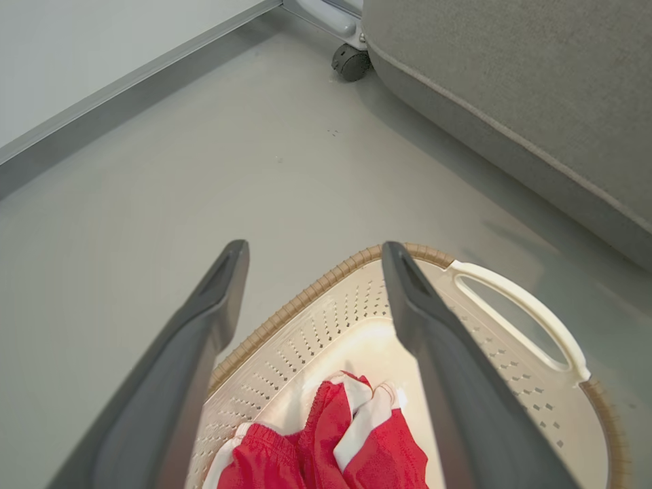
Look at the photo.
**whats closer to the camera the object seen at [37, 135] or the caster wheel seen at [350, 61]**
Looking at the object seen at [37, 135] and the caster wheel seen at [350, 61], the camera sits closer to the object seen at [37, 135].

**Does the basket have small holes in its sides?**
Yes, it does.

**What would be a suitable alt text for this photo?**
A gripper reaches over a cream laundry basket holding red and white fabric on a grey floor.

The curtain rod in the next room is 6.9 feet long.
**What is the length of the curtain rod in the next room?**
6.9 feet

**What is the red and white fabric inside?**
A cream plastic basket

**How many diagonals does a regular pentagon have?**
Five diagonals

